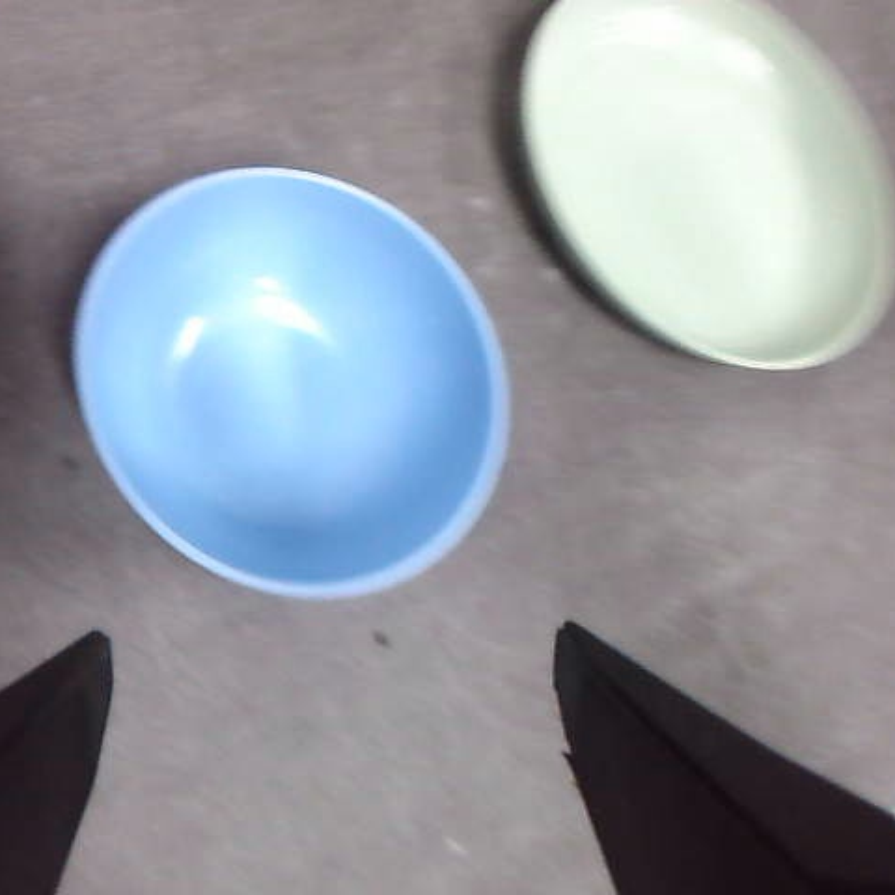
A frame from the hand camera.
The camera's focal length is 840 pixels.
How far should you strafe to line up with the blue bowl at pixel x=291, y=368? In cm, please.
-> Left 1.8 cm
How far away along the pointing direction is the blue bowl at pixel x=291, y=368 from the gripper fingertips?
[A] 19.7 cm
[B] 31.5 cm
[C] 12.3 cm
-> A
